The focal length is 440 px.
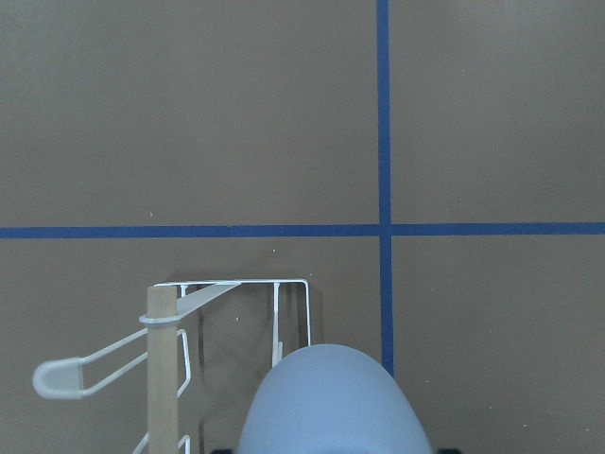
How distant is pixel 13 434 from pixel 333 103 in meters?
0.407

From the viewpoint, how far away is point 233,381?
37.5 cm

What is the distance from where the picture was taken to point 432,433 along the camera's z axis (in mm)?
366

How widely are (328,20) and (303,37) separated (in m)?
0.026

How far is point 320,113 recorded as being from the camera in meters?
0.379

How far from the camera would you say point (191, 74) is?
387 millimetres

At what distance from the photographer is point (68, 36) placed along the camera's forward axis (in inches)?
15.53

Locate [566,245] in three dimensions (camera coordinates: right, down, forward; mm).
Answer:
(220, 14, 365)

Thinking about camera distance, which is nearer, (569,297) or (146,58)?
(569,297)

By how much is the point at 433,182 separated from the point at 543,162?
92 millimetres

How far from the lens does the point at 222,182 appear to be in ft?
1.256

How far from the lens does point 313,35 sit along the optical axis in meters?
0.382

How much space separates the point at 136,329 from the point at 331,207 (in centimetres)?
20.0

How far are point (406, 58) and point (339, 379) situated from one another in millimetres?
304

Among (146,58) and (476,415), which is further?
(146,58)

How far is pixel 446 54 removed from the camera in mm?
375

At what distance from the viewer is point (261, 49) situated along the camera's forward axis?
38.4 centimetres

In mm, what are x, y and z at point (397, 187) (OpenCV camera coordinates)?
(81, -35, 374)

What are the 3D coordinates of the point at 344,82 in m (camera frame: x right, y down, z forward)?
(0.036, -0.126, 0.379)

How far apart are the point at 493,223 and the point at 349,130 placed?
0.476 ft
